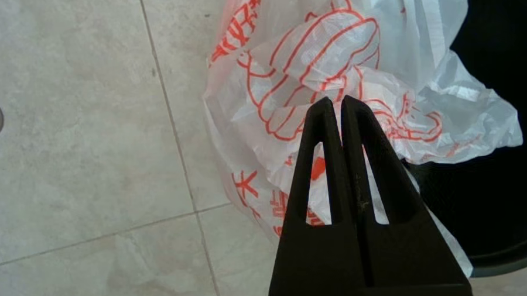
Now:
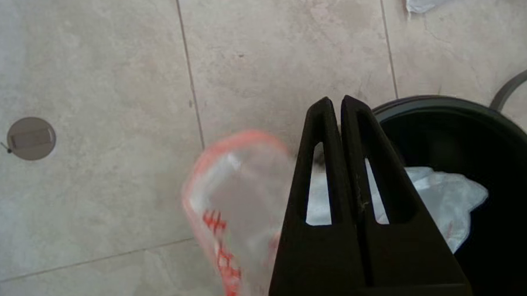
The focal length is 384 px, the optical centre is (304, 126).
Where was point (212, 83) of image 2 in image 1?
[177, 48]
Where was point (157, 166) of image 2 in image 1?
[121, 143]
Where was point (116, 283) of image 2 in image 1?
[87, 271]
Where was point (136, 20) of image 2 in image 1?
out of view
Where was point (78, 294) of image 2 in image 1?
[45, 285]
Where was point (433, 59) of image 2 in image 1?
hidden
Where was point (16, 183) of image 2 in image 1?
out of view
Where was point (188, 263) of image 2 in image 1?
[163, 246]
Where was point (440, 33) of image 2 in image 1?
out of view
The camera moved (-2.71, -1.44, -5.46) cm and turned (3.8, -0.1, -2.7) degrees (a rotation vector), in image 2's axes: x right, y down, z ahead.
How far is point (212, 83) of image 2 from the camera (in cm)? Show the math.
Match in image 1: (177, 48)
Lens distortion: small
With the camera's turn undone = (177, 48) rotated by (-3.8, 0.1, 2.7) degrees = (182, 68)
Shift in x = 182 − 212 = -30 px
Pixels from centre = 182 − 304 = -122 px
Depth = (focal length × move right − pixels from centre × move ahead) / shift = (384 × (-2.71) − (-122) × (-5.46)) / (-30) = (-1040.64 − 666.12) / (-30) = -1706.76 / (-30) = 56.9 cm
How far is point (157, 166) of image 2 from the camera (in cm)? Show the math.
Match in image 1: (121, 143)
Lens distortion: small
With the camera's turn undone = (121, 143) rotated by (-3.8, 0.1, 2.7) degrees = (120, 160)
Shift in x = 120 − 157 = -37 px
Pixels from centre = 120 − 304 = -184 px
Depth = (focal length × move right − pixels from centre × move ahead) / shift = (384 × (-2.71) − (-184) × (-5.46)) / (-37) = (-1040.64 − 1004.64) / (-37) = -2045.28 / (-37) = 55.3 cm
